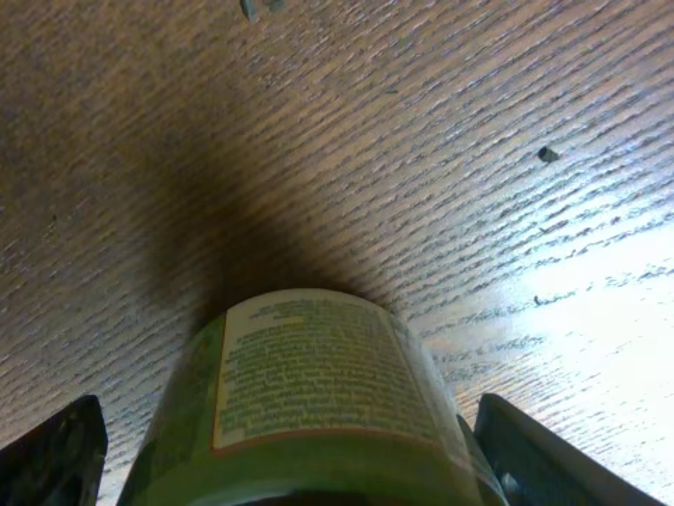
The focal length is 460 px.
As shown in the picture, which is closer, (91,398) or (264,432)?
(264,432)

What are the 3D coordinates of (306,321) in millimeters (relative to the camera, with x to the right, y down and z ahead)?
(-6, 13, 89)

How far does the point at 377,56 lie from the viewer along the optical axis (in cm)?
9.2

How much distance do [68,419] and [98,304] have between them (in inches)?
1.35

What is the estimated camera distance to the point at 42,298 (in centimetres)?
10.2

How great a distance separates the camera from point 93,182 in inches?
3.71

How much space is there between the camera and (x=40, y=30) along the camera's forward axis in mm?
83

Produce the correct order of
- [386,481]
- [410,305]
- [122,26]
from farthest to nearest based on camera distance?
[410,305]
[122,26]
[386,481]

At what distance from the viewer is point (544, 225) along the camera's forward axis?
108 mm

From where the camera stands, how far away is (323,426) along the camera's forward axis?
0.063m

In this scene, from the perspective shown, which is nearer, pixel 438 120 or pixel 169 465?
pixel 169 465

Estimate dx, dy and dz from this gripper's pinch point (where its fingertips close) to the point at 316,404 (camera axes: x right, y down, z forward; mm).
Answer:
(6, -12, -28)

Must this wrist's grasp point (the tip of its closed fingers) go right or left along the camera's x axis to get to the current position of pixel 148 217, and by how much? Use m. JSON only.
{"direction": "left", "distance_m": 0.033}

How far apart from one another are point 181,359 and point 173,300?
0.016 m

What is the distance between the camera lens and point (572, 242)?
0.362 feet

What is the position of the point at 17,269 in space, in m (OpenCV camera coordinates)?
(-0.074, 0.004, 0.099)

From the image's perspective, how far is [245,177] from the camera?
0.097 metres

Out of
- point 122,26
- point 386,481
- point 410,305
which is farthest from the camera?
point 410,305

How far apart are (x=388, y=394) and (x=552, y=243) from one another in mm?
61

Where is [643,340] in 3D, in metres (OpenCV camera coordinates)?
(0.077, 0.022, 0.122)

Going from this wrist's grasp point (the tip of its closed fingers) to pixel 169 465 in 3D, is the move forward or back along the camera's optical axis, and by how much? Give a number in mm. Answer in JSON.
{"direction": "back", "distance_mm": 33}

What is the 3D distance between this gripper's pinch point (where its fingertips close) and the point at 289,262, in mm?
34

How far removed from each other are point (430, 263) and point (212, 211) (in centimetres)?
5.1

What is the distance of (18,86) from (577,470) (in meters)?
0.119

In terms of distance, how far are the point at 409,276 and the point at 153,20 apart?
77 mm

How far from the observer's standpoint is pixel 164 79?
0.089 metres

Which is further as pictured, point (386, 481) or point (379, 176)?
point (379, 176)
